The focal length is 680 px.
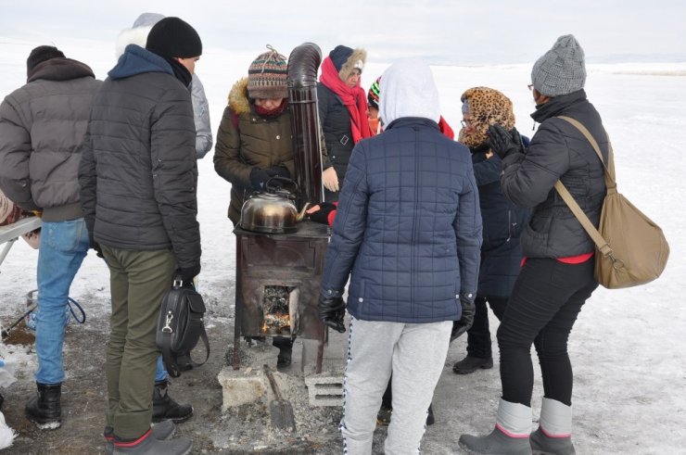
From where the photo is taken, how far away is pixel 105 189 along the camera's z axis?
321cm

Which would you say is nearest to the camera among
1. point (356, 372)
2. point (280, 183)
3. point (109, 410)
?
point (356, 372)

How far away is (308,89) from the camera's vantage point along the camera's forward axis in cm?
434

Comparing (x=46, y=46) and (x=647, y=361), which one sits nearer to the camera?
(x=46, y=46)

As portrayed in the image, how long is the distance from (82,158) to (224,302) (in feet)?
9.00

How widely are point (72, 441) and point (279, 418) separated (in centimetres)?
111

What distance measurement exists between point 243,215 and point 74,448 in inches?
60.3

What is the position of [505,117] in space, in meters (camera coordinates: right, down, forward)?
(0.97, -0.65, 4.02)

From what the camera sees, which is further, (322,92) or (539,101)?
(322,92)

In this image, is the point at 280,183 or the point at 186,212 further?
the point at 280,183

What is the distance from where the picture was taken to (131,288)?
3305 millimetres

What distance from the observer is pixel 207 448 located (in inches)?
142

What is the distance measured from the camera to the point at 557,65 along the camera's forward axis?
322 centimetres

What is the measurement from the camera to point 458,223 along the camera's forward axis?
2.93 m

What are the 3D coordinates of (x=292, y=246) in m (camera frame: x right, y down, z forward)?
(-0.29, 0.11, 3.91)

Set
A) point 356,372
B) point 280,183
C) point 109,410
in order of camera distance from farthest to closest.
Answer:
point 280,183 → point 109,410 → point 356,372

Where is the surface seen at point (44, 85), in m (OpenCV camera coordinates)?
(-1.58, -0.75, 3.58)

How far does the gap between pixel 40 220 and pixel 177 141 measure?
5.25 feet

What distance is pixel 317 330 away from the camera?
402cm

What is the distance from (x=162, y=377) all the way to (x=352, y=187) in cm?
187

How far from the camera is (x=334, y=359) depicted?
172 inches

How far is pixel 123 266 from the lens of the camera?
3.34m

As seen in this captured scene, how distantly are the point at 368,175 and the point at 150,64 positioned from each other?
1.18 meters
